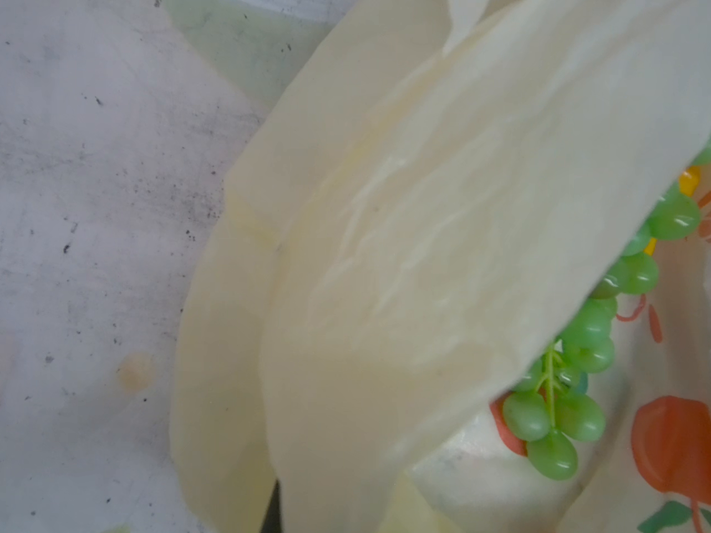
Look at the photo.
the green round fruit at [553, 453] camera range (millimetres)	158
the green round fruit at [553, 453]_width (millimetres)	18
